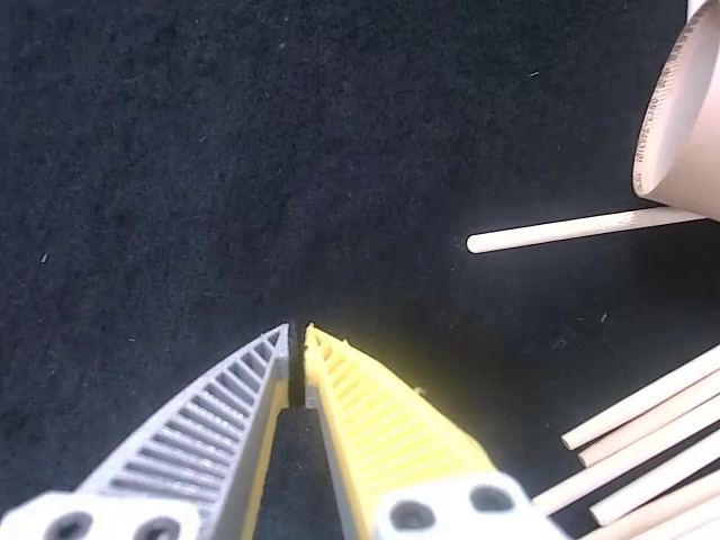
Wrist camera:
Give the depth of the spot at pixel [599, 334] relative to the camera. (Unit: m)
The spot at pixel [599, 334] lies at roughly 0.159m from the camera.

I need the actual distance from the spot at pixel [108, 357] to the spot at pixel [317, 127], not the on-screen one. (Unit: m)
In the real scene, the spot at pixel [108, 357] and the spot at pixel [317, 127] are separated by 0.101m, point to point.

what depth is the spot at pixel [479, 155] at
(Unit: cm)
The camera is separated from the spot at pixel [479, 155] by 17.1cm.

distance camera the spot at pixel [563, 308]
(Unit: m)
The depth of the spot at pixel [563, 308] is 0.161m.

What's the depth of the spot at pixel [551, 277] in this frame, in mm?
The camera is separated from the spot at pixel [551, 277] by 163mm.

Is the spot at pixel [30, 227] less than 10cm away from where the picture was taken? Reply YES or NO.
NO

